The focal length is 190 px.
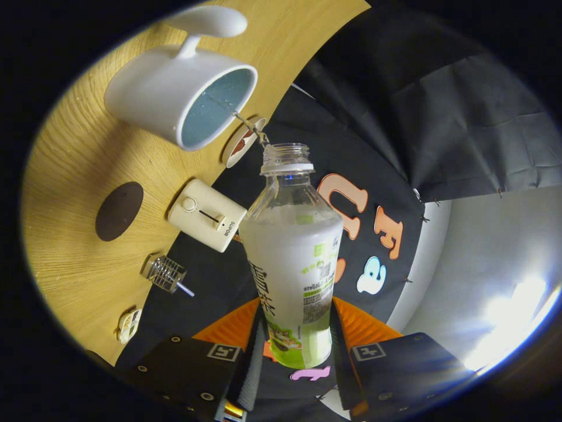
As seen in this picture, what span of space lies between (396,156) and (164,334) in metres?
1.381

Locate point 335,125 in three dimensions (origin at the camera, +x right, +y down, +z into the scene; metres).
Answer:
(0.250, -0.470, 0.805)

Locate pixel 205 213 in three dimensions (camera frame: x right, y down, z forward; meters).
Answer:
(-0.131, 0.003, 0.317)

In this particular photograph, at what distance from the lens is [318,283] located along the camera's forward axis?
92 mm

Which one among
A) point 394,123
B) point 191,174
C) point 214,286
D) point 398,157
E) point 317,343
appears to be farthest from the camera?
point 398,157

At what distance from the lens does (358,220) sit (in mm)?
759

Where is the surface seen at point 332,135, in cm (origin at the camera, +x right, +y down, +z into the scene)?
(22.7, -39.8, 78.6)

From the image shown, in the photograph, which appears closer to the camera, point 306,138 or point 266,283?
point 266,283

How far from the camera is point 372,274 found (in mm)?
752

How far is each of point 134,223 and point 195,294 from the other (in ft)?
1.135

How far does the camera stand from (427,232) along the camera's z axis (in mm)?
1143

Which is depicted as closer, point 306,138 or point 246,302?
point 246,302

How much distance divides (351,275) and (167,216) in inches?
27.00

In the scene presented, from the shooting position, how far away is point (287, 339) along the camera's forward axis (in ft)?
0.346

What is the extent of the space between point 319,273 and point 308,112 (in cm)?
86.3

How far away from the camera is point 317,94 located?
2.432ft

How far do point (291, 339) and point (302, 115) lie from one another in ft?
2.829

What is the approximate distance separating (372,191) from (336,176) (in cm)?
22.8

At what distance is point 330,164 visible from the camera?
750 millimetres

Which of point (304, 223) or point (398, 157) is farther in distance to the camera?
point (398, 157)

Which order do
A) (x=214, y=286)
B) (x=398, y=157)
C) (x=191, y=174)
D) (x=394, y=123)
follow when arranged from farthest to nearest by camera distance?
(x=398, y=157), (x=394, y=123), (x=214, y=286), (x=191, y=174)

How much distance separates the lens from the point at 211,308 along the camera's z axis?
0.478 m

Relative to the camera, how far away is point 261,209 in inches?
3.63
